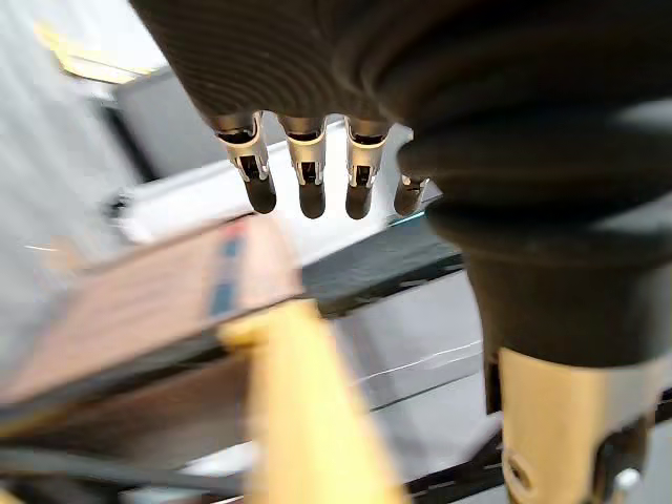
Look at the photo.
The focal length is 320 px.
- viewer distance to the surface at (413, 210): 16.4 cm
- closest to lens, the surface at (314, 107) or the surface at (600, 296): The surface at (600, 296)
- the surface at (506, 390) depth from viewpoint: 5.5 cm
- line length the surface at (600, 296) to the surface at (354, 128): 9.1 cm
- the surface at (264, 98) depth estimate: 7.6 cm
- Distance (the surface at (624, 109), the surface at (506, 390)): 4.5 cm
